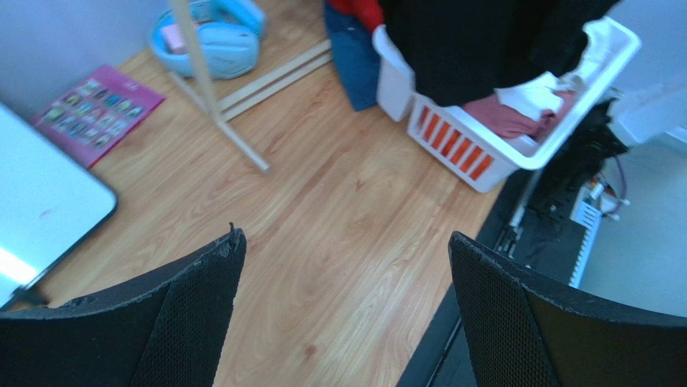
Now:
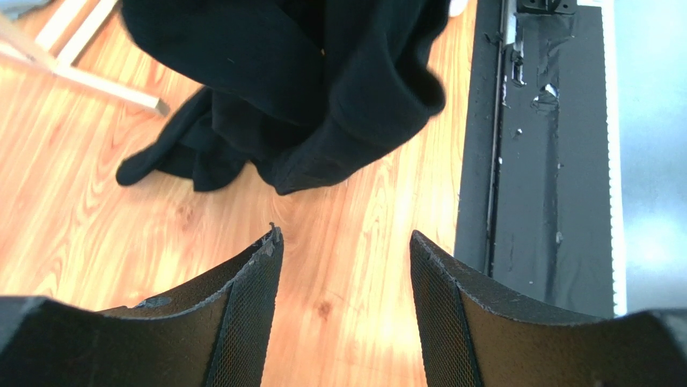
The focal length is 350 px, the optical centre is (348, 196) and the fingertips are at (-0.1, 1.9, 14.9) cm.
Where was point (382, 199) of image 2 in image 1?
[380, 293]
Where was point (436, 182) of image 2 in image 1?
[422, 298]
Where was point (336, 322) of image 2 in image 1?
[313, 363]
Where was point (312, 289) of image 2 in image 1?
[308, 333]
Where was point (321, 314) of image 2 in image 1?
[307, 353]
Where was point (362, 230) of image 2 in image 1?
[358, 308]
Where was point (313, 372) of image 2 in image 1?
out of view
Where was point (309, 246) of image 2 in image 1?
[319, 302]
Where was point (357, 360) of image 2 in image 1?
out of view
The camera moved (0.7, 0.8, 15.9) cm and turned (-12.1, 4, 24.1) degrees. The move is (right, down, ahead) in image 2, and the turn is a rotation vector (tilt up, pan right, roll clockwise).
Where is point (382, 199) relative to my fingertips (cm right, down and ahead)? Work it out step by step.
In image 1: (380, 293)
Lens distortion: small
Without the rotation = (380, 293) rotated by (12.1, -4, -24.1) degrees = (376, 203)
Disparity in x = 376 − 382 = -6 px, too small to triangulate
Estimated depth ≈ 36.4 cm
Right of the camera = (x − centre x) × depth / focal length = (382 − 348) × 36.4 / 350 = 3.5 cm
Down from the camera = (y − centre y) × depth / focal length = (199 − 196) × 36.4 / 350 = 0.3 cm
Offset = (right, down, depth) − fingertips = (3.5, 0.3, 36.4) − (-0.1, 1.9, 14.9) = (3.6, -1.6, 21.5) cm
If I closed now, would that point be between the fingertips? no
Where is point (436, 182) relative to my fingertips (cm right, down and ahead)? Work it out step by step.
In image 1: (422, 298)
Lens distortion: small
Without the rotation = (422, 298) rotated by (12.1, -4, -24.1) degrees = (414, 191)
Disparity in x = 414 − 436 = -22 px
Pixels from centre = 414 − 348 = 66 px
Depth = (focal length × move right − pixels from centre × move ahead) / disparity = (350 × 0.7 − 66 × 15.9) / (-22) = (245 − 1049.4) / (-22) = -804.4 / (-22) = 36.6 cm
Right of the camera = (x − centre x) × depth / focal length = (436 − 348) × 36.6 / 350 = 9.2 cm
Down from the camera = (y − centre y) × depth / focal length = (182 − 196) × 36.6 / 350 = -1.5 cm
Offset = (right, down, depth) − fingertips = (9.2, -1.5, 36.6) − (-0.1, 1.9, 14.9) = (9.3, -3.4, 21.7) cm
If I closed now, would that point be between the fingertips? no
